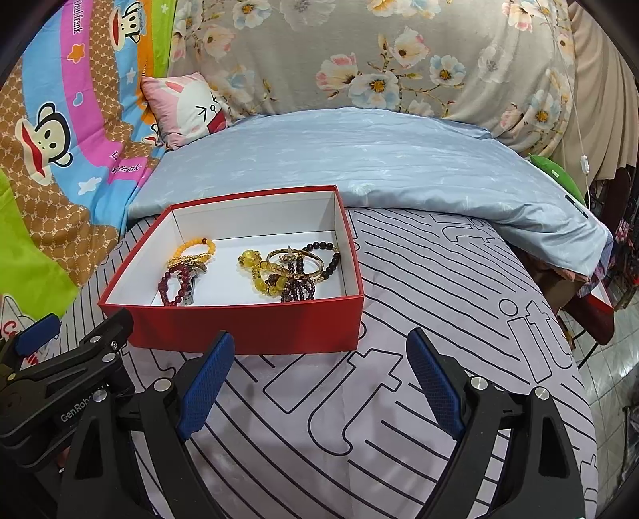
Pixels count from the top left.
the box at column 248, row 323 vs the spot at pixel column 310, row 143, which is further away the spot at pixel column 310, row 143
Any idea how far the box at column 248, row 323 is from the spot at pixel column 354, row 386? approx. 9.1 cm
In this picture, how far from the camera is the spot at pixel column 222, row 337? approx. 10.3 cm
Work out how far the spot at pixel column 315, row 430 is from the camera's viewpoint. approx. 14.7 cm
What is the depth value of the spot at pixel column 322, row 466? approx. 12.6 cm
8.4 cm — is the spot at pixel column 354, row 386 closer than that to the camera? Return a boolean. false
